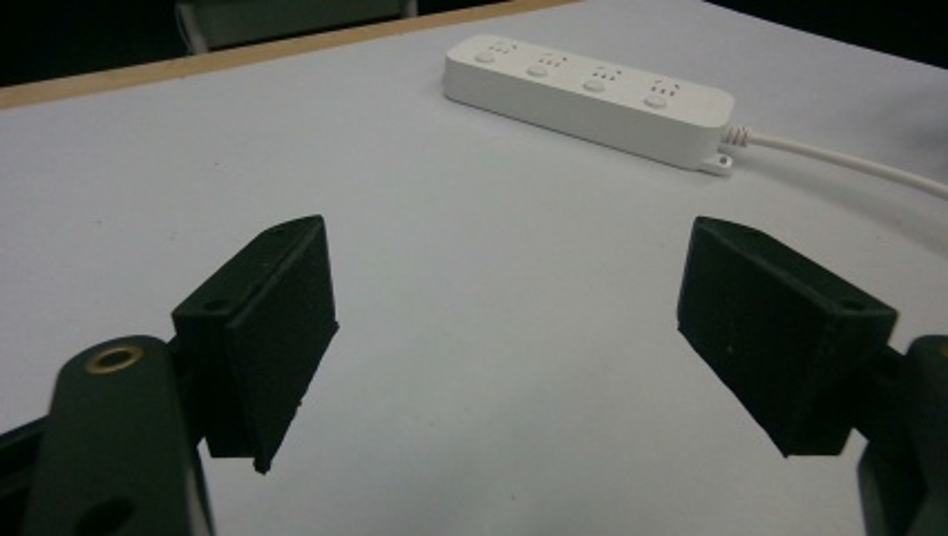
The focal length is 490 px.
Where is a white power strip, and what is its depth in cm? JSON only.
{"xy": [656, 117], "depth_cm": 30.6}
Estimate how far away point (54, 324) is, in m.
0.206
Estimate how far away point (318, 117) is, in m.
0.351
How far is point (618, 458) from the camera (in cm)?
17.1
